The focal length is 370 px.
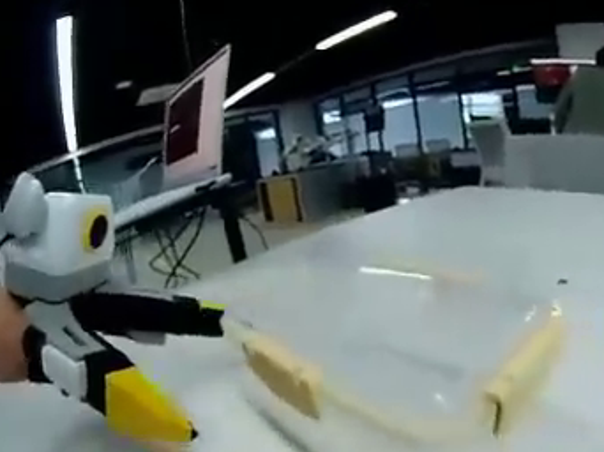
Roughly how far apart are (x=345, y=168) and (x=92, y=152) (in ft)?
13.035

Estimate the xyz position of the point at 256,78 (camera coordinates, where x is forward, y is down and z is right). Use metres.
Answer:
(5.680, -2.375, -0.795)

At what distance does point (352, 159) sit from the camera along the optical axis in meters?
5.323

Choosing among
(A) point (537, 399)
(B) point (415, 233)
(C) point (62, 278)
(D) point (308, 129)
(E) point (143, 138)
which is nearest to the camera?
(A) point (537, 399)

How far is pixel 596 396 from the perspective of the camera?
149mm

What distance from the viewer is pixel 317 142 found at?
5687 millimetres

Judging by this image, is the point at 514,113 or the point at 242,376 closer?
the point at 242,376

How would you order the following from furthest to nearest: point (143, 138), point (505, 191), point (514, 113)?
1. point (143, 138)
2. point (514, 113)
3. point (505, 191)

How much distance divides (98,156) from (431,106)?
16.672 ft

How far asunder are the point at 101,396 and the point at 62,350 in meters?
0.033

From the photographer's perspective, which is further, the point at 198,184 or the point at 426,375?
the point at 198,184

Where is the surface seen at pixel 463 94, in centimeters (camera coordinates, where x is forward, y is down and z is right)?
(481.4, -199.5, 216.9)

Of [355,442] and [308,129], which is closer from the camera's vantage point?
[355,442]

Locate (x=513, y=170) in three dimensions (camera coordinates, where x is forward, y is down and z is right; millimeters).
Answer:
(1133, -222, 701)

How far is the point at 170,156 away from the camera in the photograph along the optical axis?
84.6 centimetres

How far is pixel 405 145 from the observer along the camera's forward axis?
528.8cm

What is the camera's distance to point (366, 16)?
13.614ft

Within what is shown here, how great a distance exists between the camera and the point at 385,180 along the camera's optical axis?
496.9 centimetres

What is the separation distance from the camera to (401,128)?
5.304 meters

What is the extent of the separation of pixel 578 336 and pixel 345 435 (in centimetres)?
18.6

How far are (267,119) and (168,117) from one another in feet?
17.887

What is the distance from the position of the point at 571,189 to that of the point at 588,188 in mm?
63

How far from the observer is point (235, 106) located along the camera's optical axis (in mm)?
5955
